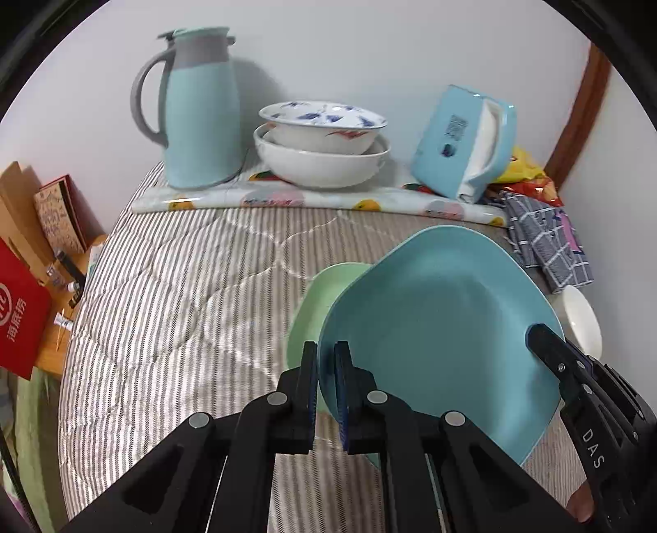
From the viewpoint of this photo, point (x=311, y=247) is 28.1 cm away.
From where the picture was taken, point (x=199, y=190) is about 30.2 cm away.
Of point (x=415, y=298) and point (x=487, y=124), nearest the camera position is point (x=415, y=298).
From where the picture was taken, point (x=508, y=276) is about 13.1 cm away.
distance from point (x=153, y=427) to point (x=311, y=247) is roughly 24.4 cm
